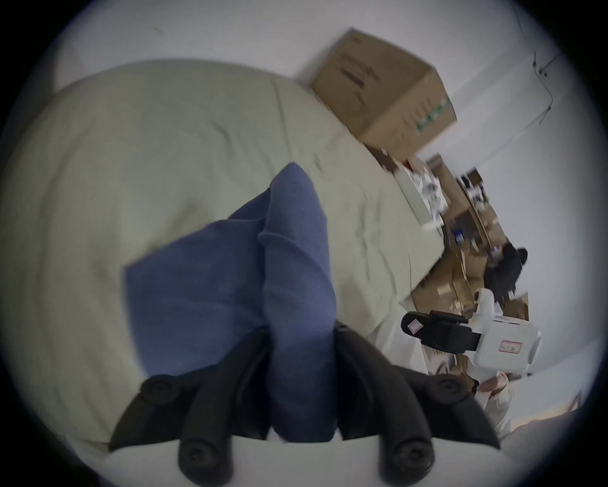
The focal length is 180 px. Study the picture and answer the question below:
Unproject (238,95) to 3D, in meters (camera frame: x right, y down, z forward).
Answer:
(-0.198, -0.450, 0.398)

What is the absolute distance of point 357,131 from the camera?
2.200 ft

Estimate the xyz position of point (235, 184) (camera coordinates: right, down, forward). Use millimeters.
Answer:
(-109, -95, 265)

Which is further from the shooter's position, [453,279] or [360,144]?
[453,279]

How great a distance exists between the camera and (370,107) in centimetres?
59.1

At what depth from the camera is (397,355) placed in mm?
273

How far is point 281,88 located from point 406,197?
719 mm

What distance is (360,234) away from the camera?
37.7cm

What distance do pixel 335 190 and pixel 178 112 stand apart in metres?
0.409

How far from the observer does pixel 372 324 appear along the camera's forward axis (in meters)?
0.297

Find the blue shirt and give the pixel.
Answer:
(296, 295)

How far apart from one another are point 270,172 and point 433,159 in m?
2.698

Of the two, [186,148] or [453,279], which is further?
[453,279]

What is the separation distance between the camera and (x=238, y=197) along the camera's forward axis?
25.9 centimetres

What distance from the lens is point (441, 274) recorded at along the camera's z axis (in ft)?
3.413

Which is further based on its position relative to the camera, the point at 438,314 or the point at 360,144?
the point at 360,144

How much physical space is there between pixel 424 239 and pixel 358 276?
1.542ft

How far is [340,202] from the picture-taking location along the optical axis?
1.273 ft
